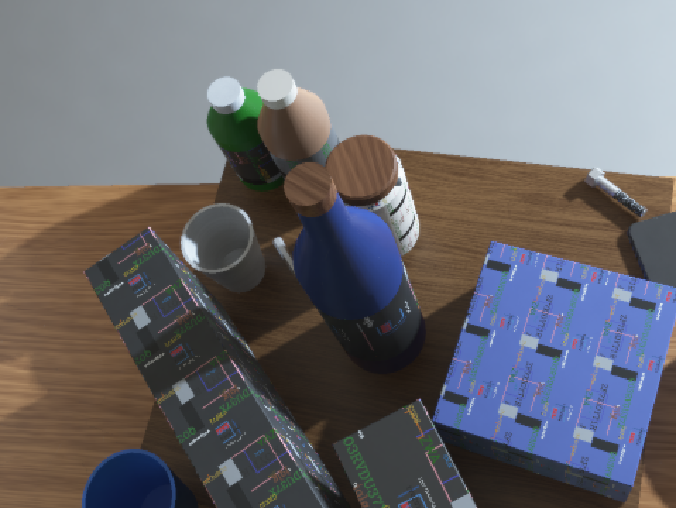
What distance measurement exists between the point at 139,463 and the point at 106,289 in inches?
6.41

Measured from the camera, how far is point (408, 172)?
0.910 m

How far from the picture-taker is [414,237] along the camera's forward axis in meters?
0.865

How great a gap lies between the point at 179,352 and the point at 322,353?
202 millimetres

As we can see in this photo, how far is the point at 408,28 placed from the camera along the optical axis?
5.688 feet

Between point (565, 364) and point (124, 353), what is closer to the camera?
point (565, 364)

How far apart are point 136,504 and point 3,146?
117.9cm

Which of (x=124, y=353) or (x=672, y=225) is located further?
(x=124, y=353)

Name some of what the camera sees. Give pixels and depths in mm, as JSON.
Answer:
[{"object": "box", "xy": [558, 369], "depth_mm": 733}, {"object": "bolt", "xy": [613, 191], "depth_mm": 848}, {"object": "jar", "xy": [376, 185], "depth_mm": 759}]

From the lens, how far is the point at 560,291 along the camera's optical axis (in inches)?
29.76

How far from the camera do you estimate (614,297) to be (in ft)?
2.446

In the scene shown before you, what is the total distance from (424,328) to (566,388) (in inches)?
5.90

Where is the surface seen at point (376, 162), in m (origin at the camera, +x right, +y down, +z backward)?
(0.031, -0.074, -0.767)

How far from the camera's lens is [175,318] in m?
0.695

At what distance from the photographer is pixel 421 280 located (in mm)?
866

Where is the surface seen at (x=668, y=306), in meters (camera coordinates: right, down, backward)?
(0.253, 0.040, -0.735)

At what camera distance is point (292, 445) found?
0.687m

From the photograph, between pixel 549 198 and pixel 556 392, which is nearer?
pixel 556 392
